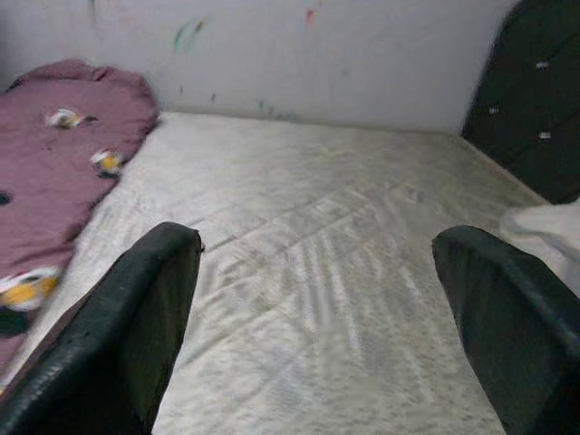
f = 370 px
Input: Compute the depth of pixel (302, 244) in camera coordinates.
Output: 79.5 cm
Input: Roughly how far is pixel (124, 159) from pixel (327, 308) in the actual scene?
Output: 70.8 cm
Input: How far off is pixel (79, 137) from whoever took this picture?
Output: 105.4 cm
Input: depth of pixel (335, 164)
Output: 117.0 cm
Input: Is pixel (327, 308) or is pixel (394, 195) the farther one from the camera?
Output: pixel (394, 195)
Input: 200 cm: is pixel (124, 159) farther than that from the camera? Return a boolean.
Output: false
Input: Give me the range from the camera to pixel (262, 244).
Output: 78.0 cm
Input: Estimate, in the real 3D scene, the distance from pixel (262, 244) to pixel (79, 137).
Output: 66.9 cm
